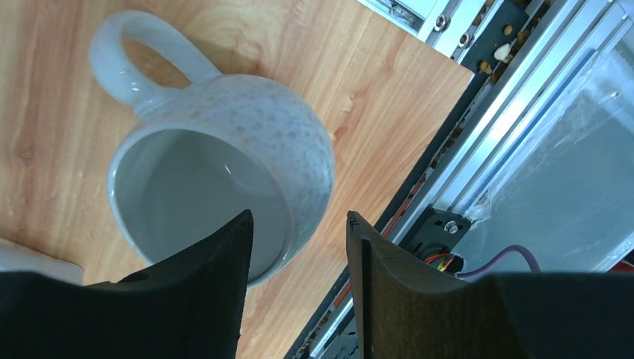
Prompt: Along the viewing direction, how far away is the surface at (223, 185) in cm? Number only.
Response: 19.6

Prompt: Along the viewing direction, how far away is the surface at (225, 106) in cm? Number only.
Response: 13.2

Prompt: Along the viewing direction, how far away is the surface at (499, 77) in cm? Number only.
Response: 26.9

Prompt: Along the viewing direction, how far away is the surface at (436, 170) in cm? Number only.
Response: 30.6

